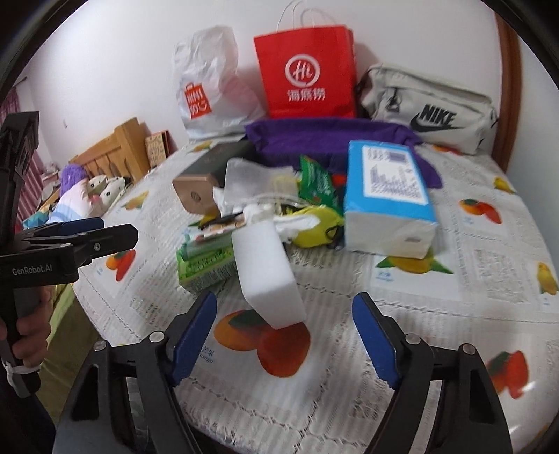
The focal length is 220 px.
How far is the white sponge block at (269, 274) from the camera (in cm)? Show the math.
Physical span ≈ 2.9 cm
Edge pixels: (240, 285), (290, 268)
Span in the image = √((290 - 240)² + (285 - 268)²) = 53 px
Distance from the camera = focal length · physical span / span in the image = 220 · 2.9 / 53 = 12.0 cm
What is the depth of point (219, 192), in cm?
24.7
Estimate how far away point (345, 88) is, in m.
0.396
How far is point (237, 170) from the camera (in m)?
0.257
